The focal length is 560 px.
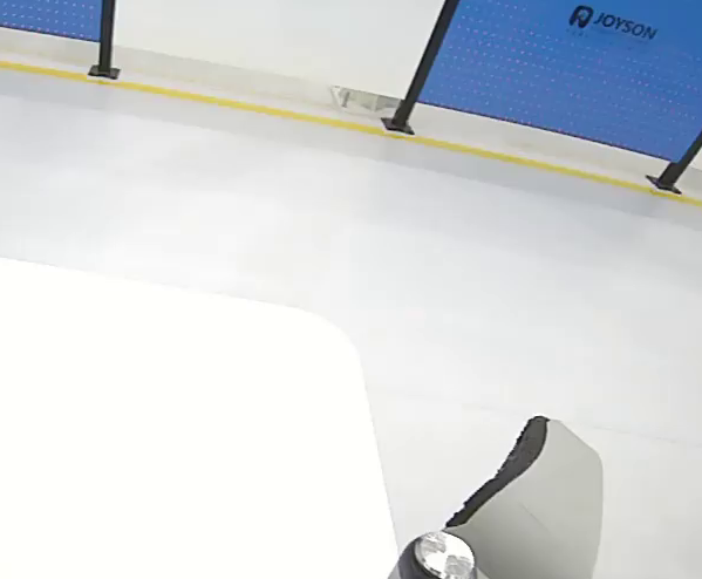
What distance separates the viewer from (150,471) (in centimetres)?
30.0

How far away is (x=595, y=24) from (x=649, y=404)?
1.75m

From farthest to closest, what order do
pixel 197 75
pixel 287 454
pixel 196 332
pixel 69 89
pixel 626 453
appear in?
pixel 197 75 > pixel 69 89 > pixel 626 453 > pixel 196 332 > pixel 287 454

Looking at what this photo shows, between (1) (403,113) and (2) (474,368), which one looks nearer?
(2) (474,368)

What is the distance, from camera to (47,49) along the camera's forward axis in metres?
2.31

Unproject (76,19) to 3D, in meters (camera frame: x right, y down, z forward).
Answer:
(-1.105, -1.124, 2.250)

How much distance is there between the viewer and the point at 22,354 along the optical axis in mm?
335

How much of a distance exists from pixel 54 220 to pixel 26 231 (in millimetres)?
99

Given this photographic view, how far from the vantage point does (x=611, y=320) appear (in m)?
2.17

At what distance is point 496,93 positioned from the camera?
2.92 metres

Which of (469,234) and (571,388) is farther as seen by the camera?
(469,234)

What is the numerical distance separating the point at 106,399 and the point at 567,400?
1.59 m

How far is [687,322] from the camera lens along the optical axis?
7.694ft

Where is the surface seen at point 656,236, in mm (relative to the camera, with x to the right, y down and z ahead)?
(1309, -214, 2936)

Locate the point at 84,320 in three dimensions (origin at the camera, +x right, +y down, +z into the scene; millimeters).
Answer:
(-192, 20, 380)

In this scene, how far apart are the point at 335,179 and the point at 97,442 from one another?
214.3cm

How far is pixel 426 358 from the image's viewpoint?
5.412 ft

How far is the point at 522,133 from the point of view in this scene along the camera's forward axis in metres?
3.26

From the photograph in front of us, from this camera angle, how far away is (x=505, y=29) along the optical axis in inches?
107.71

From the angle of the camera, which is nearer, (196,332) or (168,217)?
(196,332)

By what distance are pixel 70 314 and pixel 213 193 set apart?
1665 millimetres

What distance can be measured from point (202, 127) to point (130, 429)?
2255 mm

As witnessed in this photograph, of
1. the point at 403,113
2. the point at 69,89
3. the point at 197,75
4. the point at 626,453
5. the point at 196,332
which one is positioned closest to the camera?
the point at 196,332
